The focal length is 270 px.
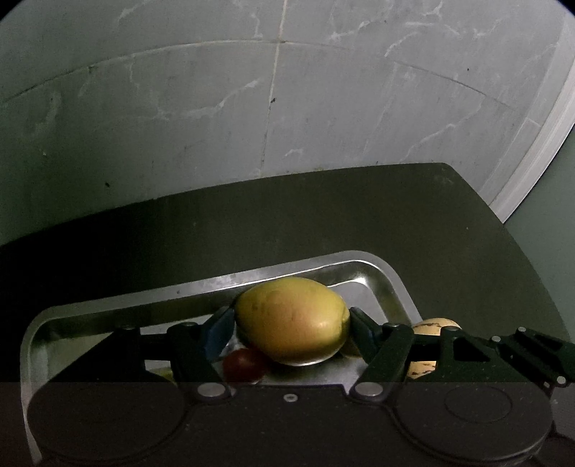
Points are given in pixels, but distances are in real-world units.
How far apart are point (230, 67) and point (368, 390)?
23.3cm

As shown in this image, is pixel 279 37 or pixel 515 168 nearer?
pixel 279 37

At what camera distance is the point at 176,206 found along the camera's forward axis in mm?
237

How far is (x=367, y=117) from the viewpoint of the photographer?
0.918 ft

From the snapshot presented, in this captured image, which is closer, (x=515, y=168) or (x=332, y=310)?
(x=332, y=310)

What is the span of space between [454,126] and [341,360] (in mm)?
395

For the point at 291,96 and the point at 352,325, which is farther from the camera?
the point at 291,96

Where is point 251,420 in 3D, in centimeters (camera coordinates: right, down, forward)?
(-0.8, 3.5, 5.1)

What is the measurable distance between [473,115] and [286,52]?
0.343 m

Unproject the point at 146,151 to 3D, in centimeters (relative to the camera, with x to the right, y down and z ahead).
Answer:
(-12.7, -9.3, 21.3)

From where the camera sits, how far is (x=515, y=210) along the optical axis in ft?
2.193

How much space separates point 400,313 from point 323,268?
7.0cm

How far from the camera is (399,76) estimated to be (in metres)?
0.243

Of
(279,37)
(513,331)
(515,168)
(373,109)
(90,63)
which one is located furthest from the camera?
(515,168)

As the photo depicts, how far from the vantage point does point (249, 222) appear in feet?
0.785

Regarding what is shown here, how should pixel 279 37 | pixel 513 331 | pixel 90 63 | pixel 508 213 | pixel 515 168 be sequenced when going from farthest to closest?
pixel 508 213 → pixel 515 168 → pixel 513 331 → pixel 279 37 → pixel 90 63

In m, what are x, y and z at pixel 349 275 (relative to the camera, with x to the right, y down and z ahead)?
(0.050, 0.017, 0.219)

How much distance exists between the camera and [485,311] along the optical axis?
0.223 meters

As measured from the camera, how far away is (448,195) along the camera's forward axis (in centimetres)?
33.6

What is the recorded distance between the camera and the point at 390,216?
27.9 cm

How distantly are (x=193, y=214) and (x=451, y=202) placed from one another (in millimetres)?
324

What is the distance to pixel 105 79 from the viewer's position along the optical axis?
0.144 m

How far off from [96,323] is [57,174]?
0.478 ft
